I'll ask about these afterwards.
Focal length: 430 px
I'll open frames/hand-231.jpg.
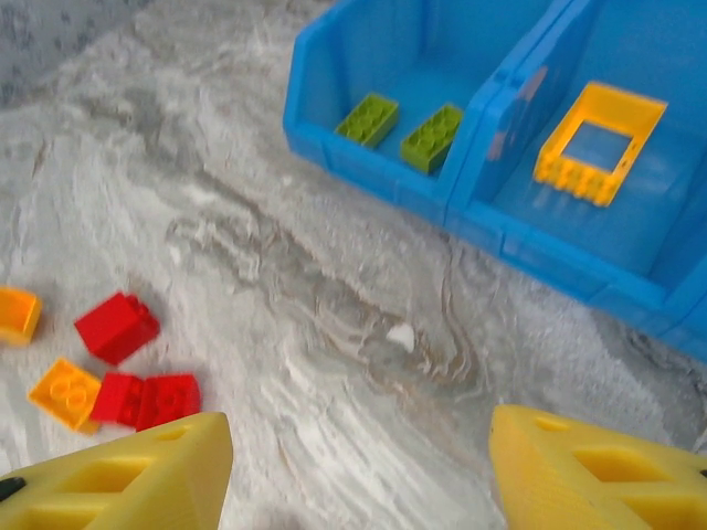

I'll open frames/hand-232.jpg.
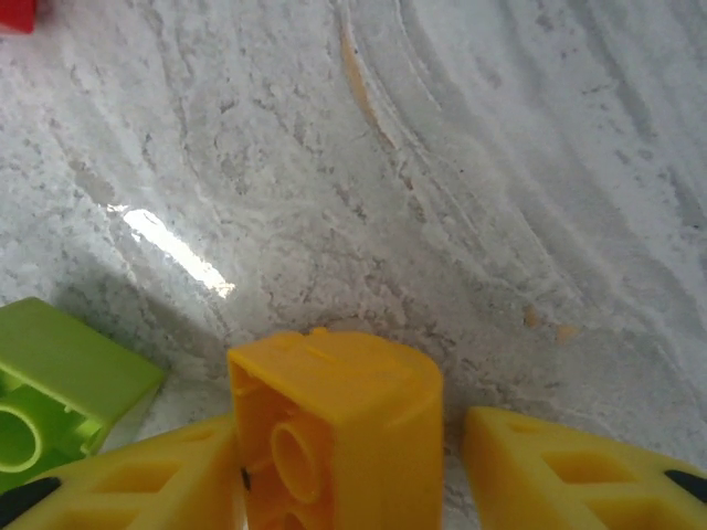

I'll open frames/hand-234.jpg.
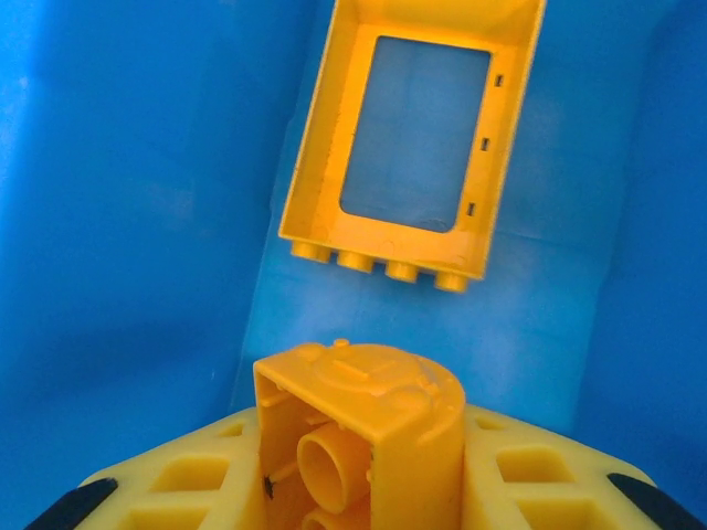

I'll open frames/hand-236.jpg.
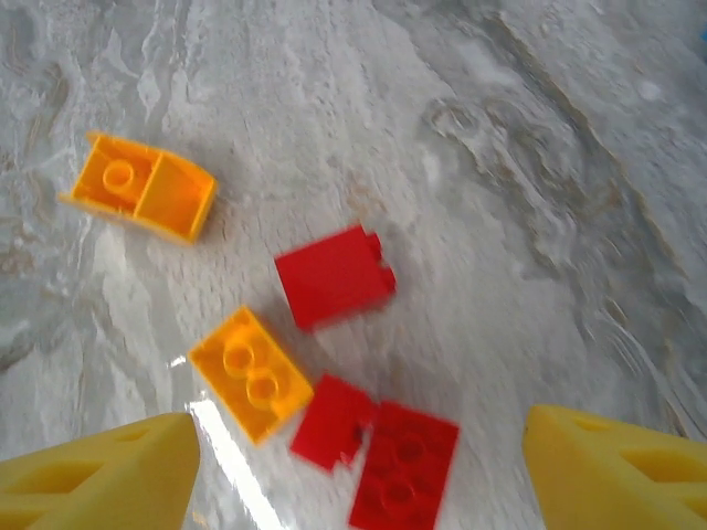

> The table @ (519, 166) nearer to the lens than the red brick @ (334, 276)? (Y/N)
N.
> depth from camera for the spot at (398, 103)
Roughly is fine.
The camera is 22 centimetres from the spot at (398, 103).
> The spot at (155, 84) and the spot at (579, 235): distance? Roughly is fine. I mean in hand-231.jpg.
That's roughly 46 centimetres.
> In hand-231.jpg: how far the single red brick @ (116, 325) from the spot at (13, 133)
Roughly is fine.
Looks like 32 centimetres.
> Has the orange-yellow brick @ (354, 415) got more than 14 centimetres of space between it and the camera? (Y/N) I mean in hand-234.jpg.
N.
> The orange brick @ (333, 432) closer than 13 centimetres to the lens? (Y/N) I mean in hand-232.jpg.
Y.
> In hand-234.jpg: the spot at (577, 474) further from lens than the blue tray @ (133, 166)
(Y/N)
N.
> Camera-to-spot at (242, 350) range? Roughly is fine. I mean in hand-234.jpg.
I'd say 16 centimetres.
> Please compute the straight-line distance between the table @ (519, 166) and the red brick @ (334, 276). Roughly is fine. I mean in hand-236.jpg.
Roughly 11 centimetres in a straight line.
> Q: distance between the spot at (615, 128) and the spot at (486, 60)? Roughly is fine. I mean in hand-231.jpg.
About 14 centimetres.
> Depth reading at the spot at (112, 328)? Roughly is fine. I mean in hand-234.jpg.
Close to 9 centimetres.
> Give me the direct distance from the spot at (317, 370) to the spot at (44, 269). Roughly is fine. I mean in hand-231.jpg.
About 26 centimetres.
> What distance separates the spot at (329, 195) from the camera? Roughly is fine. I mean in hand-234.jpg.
Estimated at 16 centimetres.
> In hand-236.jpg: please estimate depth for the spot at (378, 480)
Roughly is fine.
The camera is 16 centimetres from the spot at (378, 480).
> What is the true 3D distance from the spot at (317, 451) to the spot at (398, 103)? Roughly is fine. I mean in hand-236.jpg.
My estimate is 17 centimetres.
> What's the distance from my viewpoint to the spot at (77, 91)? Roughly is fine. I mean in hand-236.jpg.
It's 24 centimetres away.
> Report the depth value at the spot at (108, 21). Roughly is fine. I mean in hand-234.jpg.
I'd say 7 centimetres.
